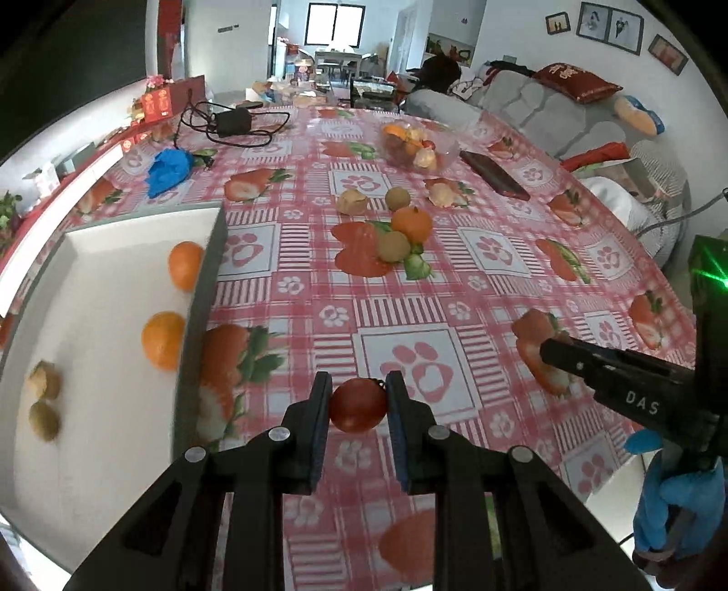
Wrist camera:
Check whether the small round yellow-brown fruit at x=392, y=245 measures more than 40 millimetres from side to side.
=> No
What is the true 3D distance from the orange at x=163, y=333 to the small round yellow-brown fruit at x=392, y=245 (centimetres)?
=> 17.7 centimetres
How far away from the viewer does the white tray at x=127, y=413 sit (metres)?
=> 0.120 metres
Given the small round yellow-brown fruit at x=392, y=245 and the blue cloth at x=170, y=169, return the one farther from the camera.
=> The blue cloth
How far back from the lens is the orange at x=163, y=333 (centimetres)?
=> 12.8 centimetres
